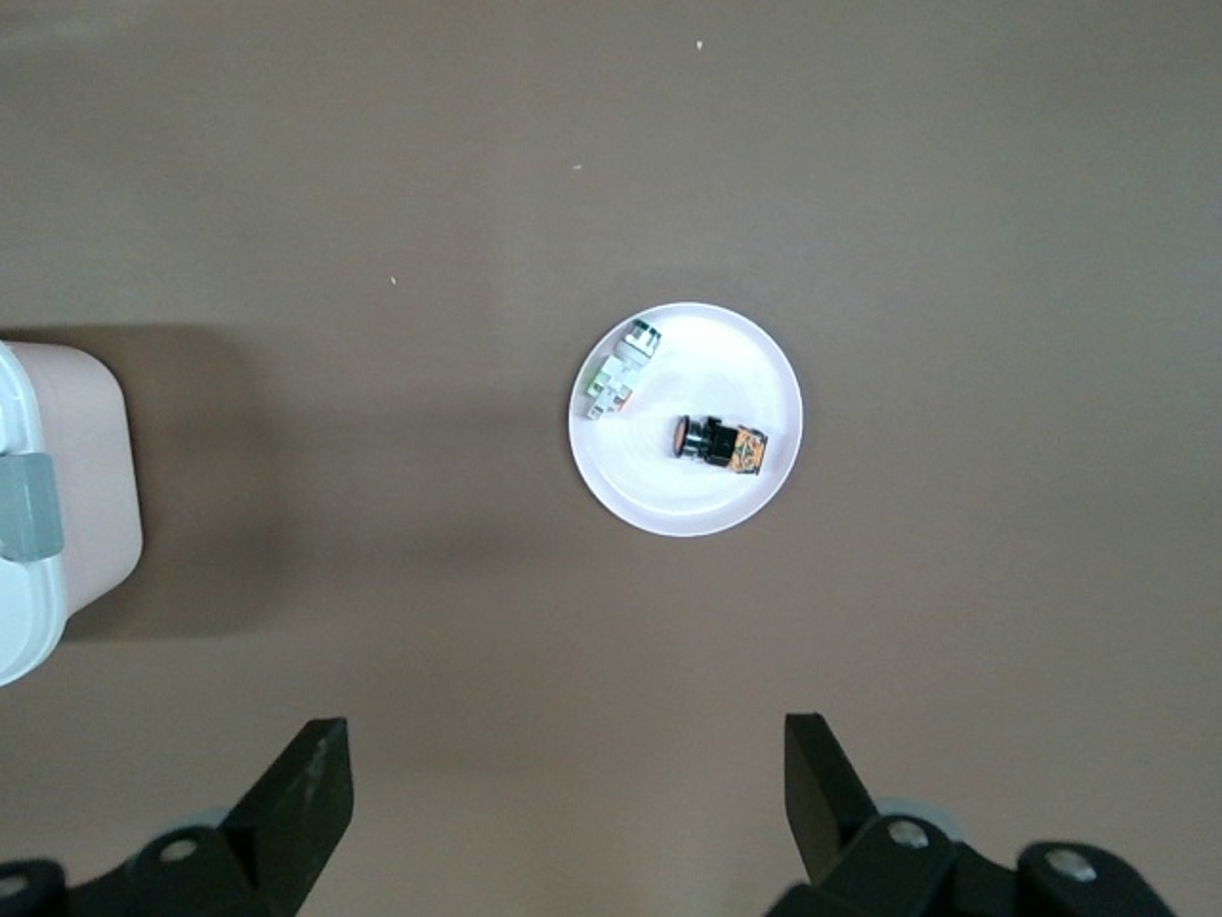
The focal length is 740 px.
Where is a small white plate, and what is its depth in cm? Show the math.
Position in the image: (718, 367)
Opposite edges: (602, 501), (767, 337)
Size in pixels = sqrt((767 - 602)^2 + (501 - 337)^2) = 233 px
Actual size ≈ 18.3 cm
Distance = focal length * actual size / size in pixels = 740 * 18.3 / 233 = 58.1 cm
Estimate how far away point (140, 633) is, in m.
0.616
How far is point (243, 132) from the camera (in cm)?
55.7
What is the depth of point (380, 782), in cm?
63.9
